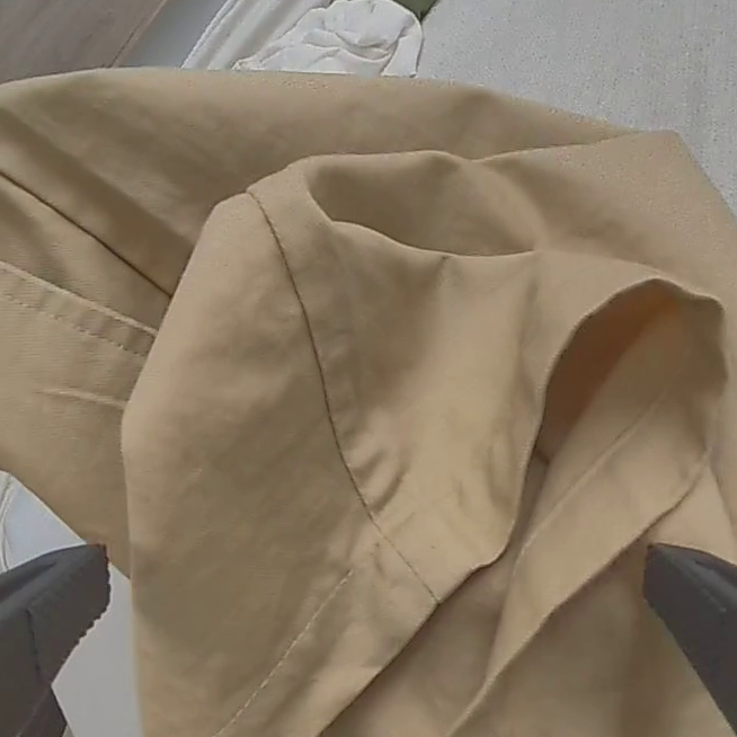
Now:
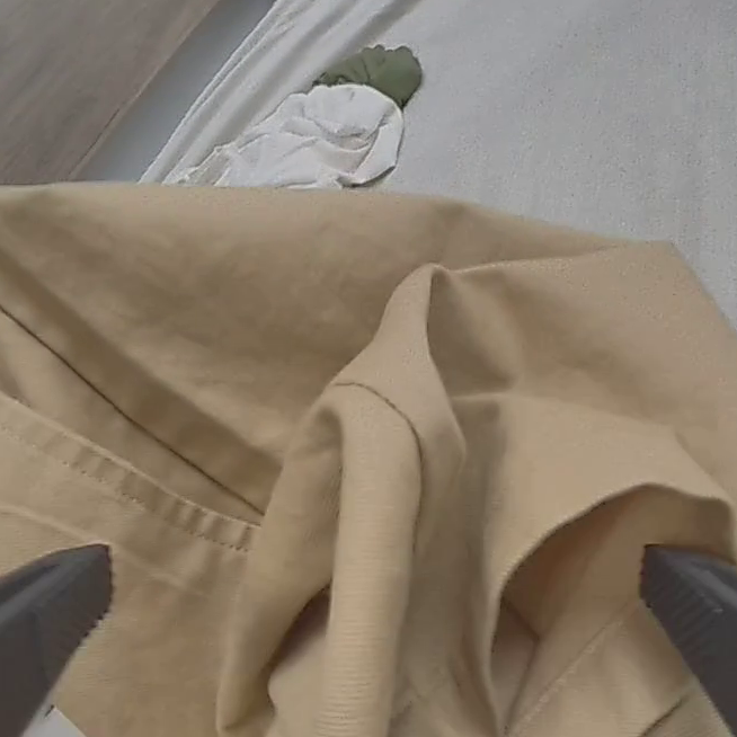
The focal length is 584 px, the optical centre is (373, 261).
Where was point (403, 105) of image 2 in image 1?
[422, 17]
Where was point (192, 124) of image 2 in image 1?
[209, 43]
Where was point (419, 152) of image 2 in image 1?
[438, 61]
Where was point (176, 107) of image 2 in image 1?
[192, 28]
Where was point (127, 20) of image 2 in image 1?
out of view
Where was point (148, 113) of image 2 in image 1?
[164, 34]
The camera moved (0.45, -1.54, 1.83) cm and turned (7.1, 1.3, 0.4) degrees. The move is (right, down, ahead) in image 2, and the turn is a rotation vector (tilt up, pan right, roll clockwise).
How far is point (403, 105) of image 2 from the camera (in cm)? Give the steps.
Same point in image 1: (422, 17)
Lens distortion: too large to triangulate
Depth by eye ≈ 44.8 cm
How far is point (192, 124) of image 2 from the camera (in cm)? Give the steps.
Same point in image 1: (209, 43)
Lens distortion: too large to triangulate
Depth by eye ≈ 88.4 cm
